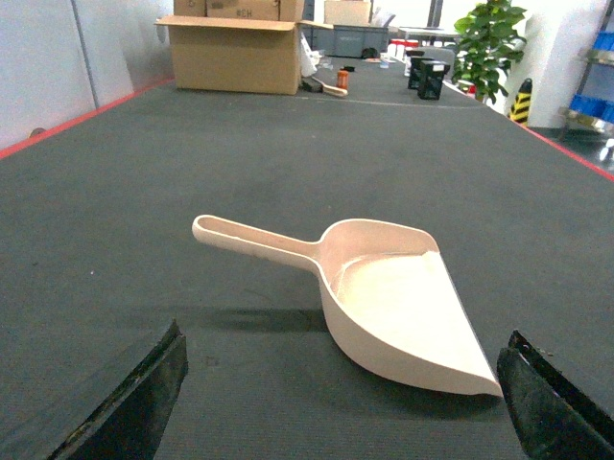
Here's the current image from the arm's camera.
Given the tray near (393, 298) and the surface at (142, 54), return the one closer to the camera.
=> the tray near (393, 298)
How far is the surface at (81, 136) from where the picture was taken?
=> 36.0 inches
How far does the camera sit from the surface at (525, 262)?
=> 20.2 inches
Not the pixel distance, the real one: how far is the tray near (393, 298) from the surface at (376, 234)?
=> 3.7 inches
Of the surface at (376, 234) and the surface at (137, 297), is the latter farther from the camera? Return a boolean.
=> false
